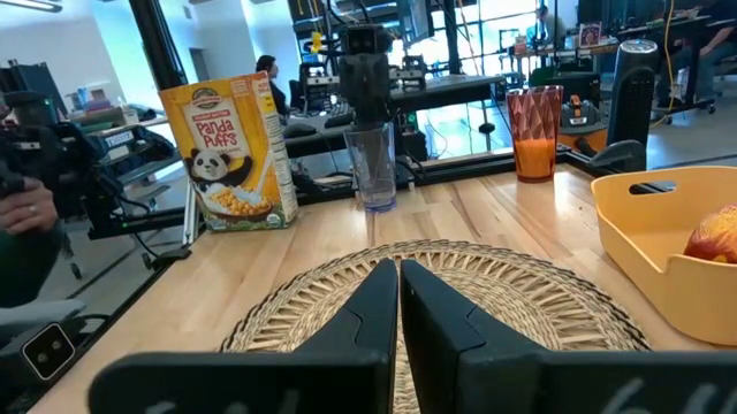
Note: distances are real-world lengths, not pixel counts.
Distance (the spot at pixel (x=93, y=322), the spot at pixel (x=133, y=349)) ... 10 cm
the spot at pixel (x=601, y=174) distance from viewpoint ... 61 cm
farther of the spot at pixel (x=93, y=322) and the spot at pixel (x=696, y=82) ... the spot at pixel (x=696, y=82)
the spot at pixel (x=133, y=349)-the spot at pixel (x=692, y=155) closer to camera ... the spot at pixel (x=133, y=349)
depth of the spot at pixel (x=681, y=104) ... 382 cm
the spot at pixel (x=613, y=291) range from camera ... 36 cm
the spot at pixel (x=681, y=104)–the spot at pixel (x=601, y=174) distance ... 443 cm
